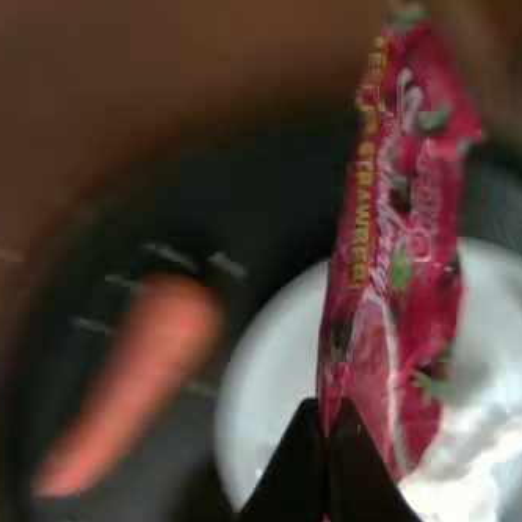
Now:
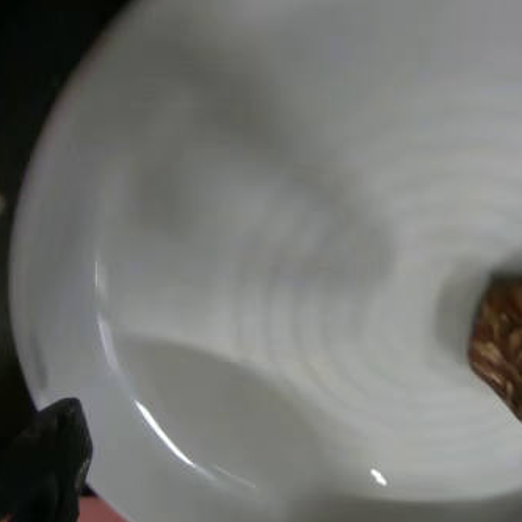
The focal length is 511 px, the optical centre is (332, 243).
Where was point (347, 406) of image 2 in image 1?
hidden
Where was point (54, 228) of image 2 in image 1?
[229, 385]
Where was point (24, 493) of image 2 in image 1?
on the gripper
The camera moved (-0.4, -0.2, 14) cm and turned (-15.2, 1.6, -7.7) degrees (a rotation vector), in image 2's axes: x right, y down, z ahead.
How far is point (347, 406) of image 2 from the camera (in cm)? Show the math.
Same point in image 1: hidden, so can't triangulate
Estimated depth ≈ 13.9 cm
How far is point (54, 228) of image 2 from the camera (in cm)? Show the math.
Same point in image 1: (229, 385)
Lens distortion: small
Without the rotation = (229, 385) rotated by (15.2, -1.6, 7.7) degrees = (209, 231)
Parallax in x = 209 − 54 = 155 px
Pixels from centre = 209 − 332 = -123 px
Depth = (focal length × move right − pixels from centre × move ahead) ÷ parallax = (511 × (-0.4) − (-123) × 14) ÷ 155 = (-204.4 − (-1722)) ÷ 155 = 1517.6 ÷ 155 = 9.8 cm
